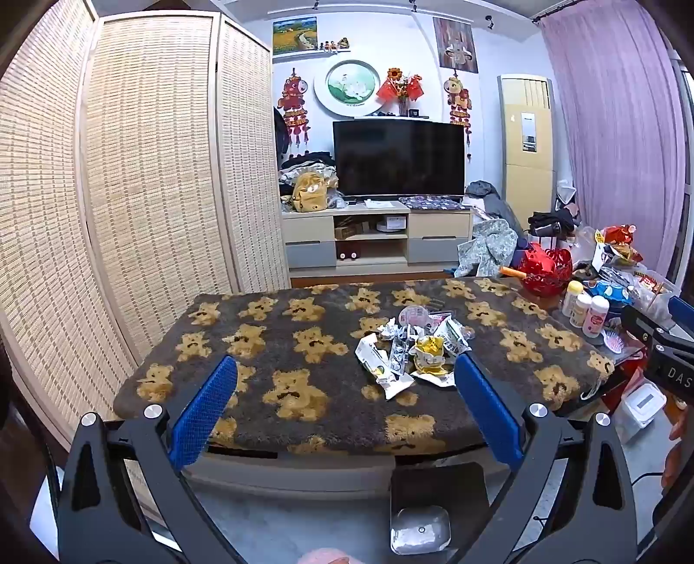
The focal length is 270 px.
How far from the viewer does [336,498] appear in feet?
1.75

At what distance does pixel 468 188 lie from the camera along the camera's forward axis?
79.34 inches

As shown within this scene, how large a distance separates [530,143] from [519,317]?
1.82 meters

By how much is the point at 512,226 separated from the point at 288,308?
1.89 meters

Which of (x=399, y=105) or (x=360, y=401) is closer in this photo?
(x=360, y=401)

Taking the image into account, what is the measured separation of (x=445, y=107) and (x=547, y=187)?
110.4cm

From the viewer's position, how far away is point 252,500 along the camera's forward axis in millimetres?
520

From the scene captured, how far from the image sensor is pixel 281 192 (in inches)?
74.75

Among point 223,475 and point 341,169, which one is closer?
point 223,475

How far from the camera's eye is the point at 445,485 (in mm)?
385

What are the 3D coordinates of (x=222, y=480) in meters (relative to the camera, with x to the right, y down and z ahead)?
(-0.345, 0.552, 0.522)

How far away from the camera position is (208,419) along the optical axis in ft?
0.25

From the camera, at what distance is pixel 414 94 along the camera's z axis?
176.8 centimetres

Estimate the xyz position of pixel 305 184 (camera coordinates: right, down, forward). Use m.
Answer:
(-0.296, -0.669, 1.778)

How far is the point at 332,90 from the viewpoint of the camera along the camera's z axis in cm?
184.7

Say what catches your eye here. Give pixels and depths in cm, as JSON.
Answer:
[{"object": "dark square bin", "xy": [434, 490], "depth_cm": 37.7}, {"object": "woven folding screen", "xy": [130, 174], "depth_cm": 54.1}, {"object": "trash", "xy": [412, 347], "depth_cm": 51.9}, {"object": "TV stand", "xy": [373, 239], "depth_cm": 194.5}]

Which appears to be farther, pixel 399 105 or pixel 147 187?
pixel 399 105

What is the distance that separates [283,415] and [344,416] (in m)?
0.10
